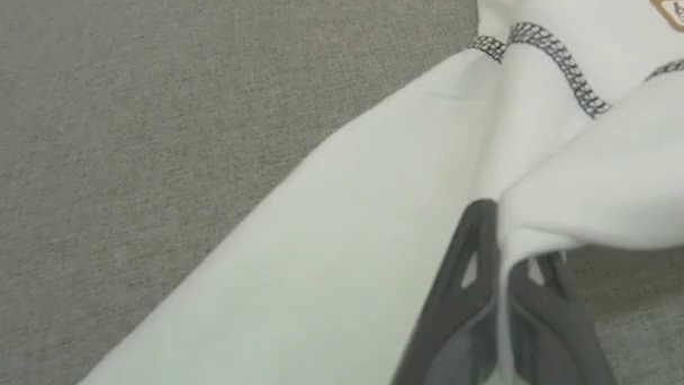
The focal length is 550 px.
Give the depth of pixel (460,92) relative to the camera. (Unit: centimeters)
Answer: approximately 17.9 cm
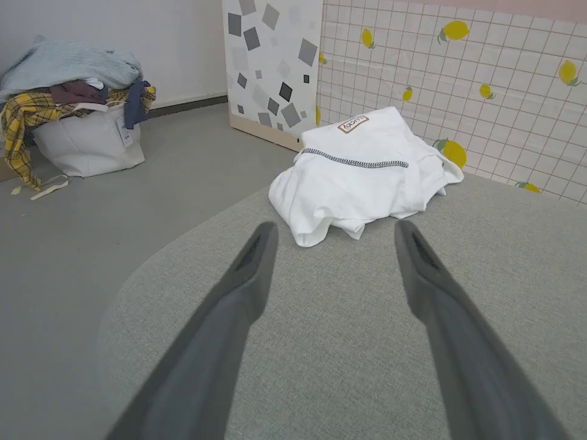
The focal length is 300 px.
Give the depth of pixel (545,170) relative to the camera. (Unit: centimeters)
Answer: approximately 79.0 cm
